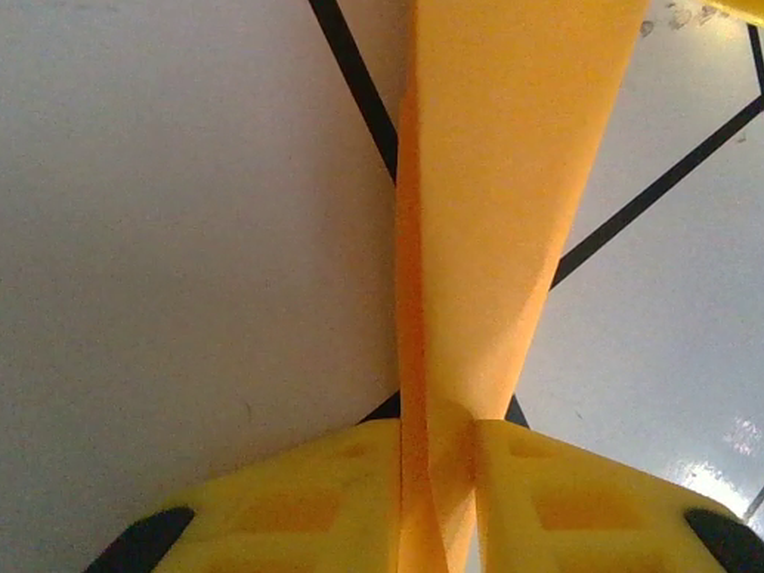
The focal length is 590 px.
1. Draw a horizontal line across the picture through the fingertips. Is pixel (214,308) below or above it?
Above.
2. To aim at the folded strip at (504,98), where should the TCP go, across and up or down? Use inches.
Right by 0.4 inches, up by 2.0 inches.
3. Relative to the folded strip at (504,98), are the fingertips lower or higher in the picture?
Lower.
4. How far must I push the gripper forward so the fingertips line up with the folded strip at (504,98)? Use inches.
0.8 inches.
